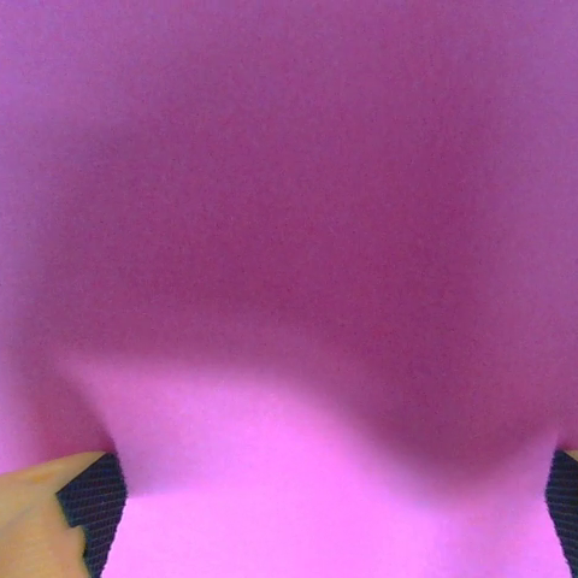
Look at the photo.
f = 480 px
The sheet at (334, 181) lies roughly 5.7cm from the fingertips.
